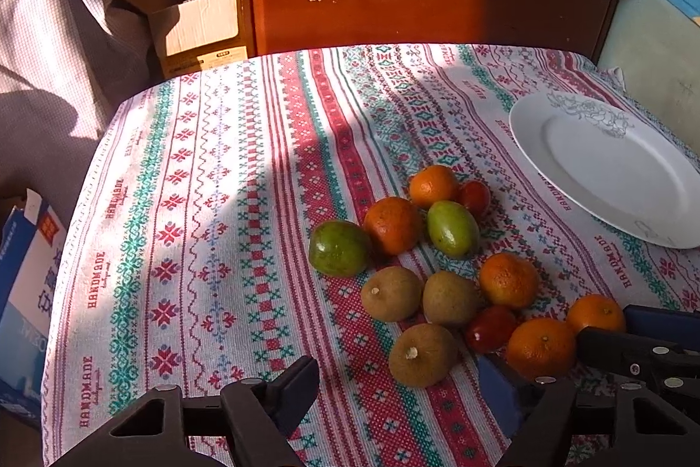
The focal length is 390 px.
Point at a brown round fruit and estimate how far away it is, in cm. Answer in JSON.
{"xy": [390, 295], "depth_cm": 17.7}
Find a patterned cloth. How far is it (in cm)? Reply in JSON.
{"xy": [186, 281], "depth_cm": 19.2}
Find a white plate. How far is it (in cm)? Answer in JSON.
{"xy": [615, 167], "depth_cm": 29.5}
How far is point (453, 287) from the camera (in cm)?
18.1
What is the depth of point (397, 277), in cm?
18.1
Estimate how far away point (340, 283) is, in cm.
20.6
